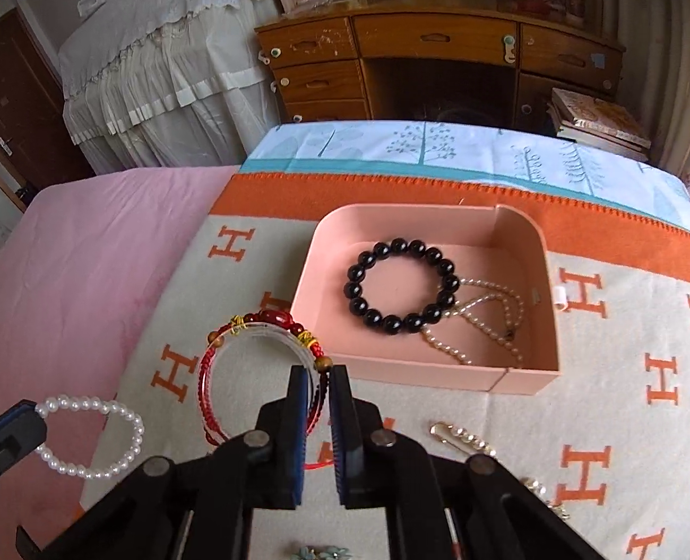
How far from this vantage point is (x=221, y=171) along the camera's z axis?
0.642m

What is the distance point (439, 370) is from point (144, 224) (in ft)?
2.248

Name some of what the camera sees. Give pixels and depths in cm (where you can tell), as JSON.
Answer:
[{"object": "red cord bracelet", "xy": [258, 342]}, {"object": "black bead bracelet", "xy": [401, 279]}, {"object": "pearl necklace", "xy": [480, 316]}, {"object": "pink box", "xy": [421, 376], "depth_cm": 19.6}]

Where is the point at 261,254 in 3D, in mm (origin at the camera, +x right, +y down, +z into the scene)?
(-82, -26, 313)

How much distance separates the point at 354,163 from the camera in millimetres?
367

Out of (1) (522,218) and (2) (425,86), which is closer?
(1) (522,218)

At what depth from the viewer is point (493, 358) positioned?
0.697ft

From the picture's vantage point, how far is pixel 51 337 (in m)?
0.497

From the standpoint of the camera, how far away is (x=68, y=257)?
64.0cm

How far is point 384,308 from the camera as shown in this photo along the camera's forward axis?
0.252 metres

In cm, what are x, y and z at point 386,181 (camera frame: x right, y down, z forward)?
(4.6, -10.5, 33.5)

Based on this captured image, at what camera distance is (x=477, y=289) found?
0.803 feet

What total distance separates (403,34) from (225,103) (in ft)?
2.286

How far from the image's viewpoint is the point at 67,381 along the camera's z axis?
0.424 metres

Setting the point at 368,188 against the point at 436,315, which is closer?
the point at 436,315

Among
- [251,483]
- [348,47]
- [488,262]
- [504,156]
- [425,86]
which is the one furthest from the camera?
[425,86]

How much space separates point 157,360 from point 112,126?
1.610m

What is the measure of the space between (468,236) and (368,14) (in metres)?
0.876
